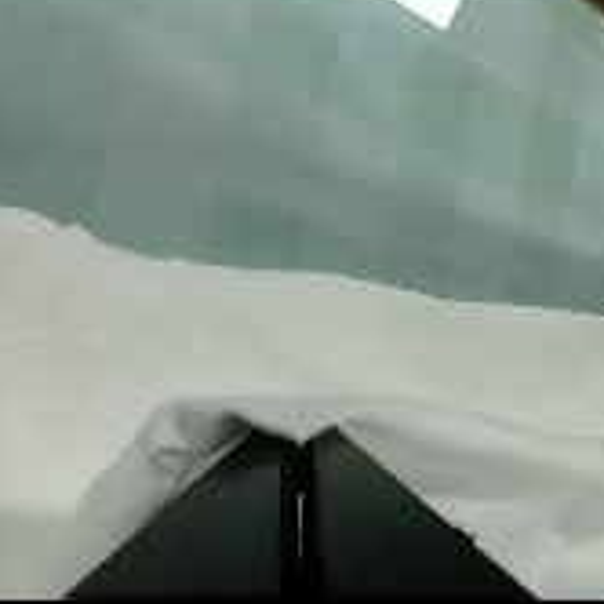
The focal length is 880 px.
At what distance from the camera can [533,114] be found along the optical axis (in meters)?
0.384

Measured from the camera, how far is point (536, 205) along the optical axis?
0.388 metres

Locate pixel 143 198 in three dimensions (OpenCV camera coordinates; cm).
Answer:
(-4.7, -3.1, 26.0)

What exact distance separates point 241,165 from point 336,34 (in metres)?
0.064

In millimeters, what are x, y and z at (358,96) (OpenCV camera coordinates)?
(20, -74, 316)

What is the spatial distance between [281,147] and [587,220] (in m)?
0.187

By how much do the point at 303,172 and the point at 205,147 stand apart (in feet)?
0.133

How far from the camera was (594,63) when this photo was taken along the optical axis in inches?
16.26

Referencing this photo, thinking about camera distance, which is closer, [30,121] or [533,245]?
[30,121]

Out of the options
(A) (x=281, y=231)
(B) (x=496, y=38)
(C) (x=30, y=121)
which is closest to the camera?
(C) (x=30, y=121)

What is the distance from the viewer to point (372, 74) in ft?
1.051

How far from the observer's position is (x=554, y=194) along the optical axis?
396mm

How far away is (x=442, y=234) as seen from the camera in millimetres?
347

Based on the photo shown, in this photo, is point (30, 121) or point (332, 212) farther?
point (332, 212)

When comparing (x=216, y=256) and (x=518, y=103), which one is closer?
(x=216, y=256)

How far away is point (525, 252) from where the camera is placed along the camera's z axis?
38.4 centimetres

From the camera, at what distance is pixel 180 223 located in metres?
0.268

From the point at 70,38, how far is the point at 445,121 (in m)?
0.159

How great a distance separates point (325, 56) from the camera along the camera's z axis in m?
0.305

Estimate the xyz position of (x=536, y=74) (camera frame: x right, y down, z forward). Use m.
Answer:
(0.103, -0.100, 0.385)

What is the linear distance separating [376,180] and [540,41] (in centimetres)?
12.2

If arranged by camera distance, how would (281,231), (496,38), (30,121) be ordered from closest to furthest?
(30,121) → (281,231) → (496,38)

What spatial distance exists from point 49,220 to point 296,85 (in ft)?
0.332
